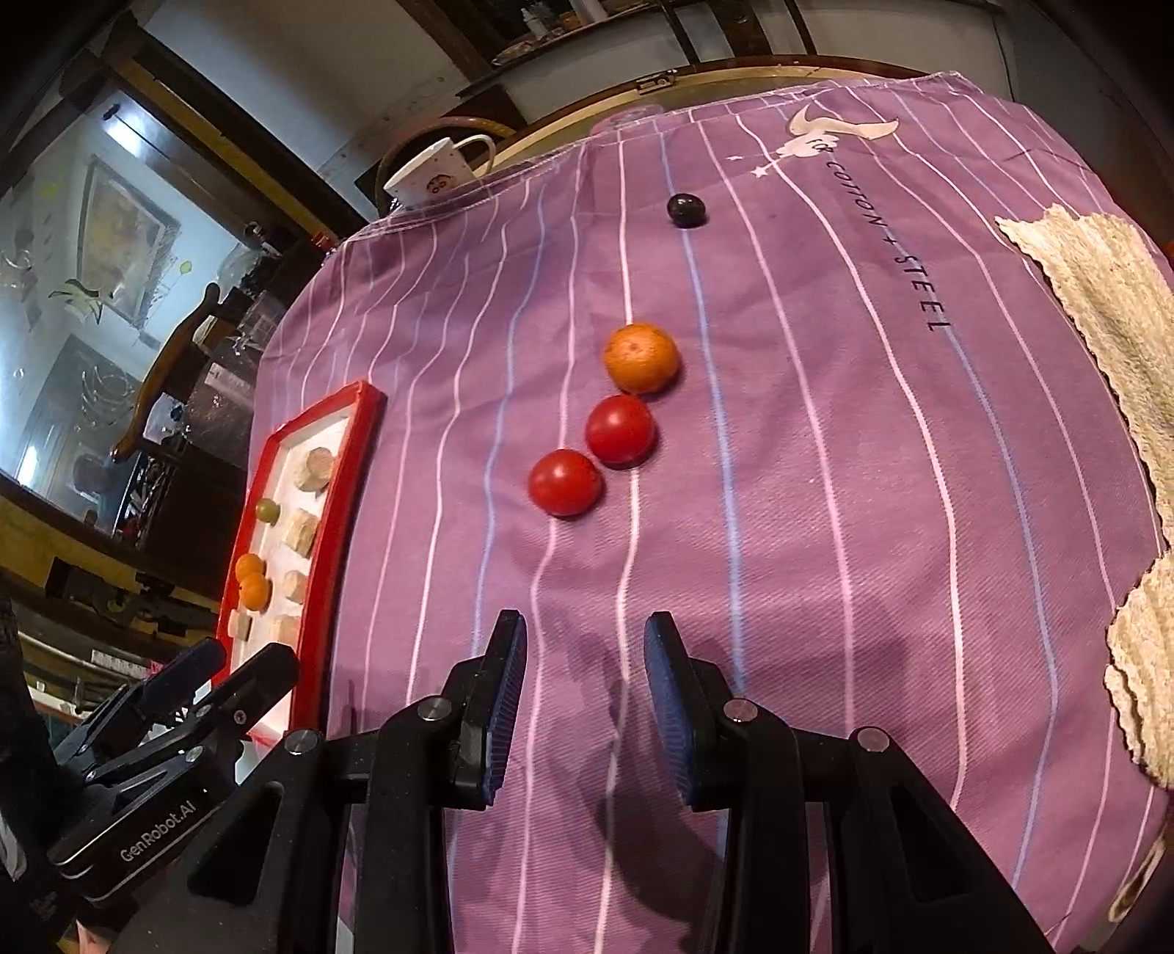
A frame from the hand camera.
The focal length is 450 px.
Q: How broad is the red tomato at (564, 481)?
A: 3.2 cm
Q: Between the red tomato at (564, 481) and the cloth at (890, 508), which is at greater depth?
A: the red tomato
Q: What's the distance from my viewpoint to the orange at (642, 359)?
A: 20.3 cm
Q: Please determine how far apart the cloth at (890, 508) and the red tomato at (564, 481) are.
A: 13.8 cm
